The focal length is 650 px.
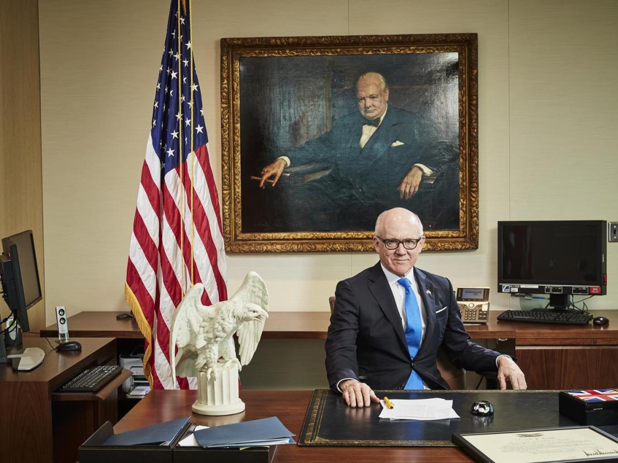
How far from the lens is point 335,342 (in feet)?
8.48

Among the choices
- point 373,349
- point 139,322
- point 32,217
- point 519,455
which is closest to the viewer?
point 519,455

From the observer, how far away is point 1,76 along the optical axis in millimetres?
3590

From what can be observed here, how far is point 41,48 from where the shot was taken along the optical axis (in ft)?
13.4

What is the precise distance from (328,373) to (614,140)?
267 centimetres

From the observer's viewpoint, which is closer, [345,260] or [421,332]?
[421,332]

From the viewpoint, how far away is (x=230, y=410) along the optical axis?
197 cm

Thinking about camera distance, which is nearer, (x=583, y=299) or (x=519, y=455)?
(x=519, y=455)

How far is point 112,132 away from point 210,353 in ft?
8.31

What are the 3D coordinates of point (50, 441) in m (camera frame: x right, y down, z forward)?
(-1.03, 0.84, 2.56)

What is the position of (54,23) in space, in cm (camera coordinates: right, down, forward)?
(-162, -133, 410)

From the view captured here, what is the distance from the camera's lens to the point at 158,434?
5.54 feet

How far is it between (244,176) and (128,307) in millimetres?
1129

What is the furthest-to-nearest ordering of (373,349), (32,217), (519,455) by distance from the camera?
(32,217) > (373,349) > (519,455)

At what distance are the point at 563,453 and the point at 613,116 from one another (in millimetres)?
3006

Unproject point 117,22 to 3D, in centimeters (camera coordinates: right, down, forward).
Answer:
(-121, -133, 409)

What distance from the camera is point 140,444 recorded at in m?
1.61

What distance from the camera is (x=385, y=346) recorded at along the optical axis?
2.64m

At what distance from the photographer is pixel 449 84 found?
4.01 m

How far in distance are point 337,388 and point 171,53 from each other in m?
2.15

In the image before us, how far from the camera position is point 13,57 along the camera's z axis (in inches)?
147

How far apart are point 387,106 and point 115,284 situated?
2065 millimetres

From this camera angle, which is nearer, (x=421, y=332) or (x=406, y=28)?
(x=421, y=332)
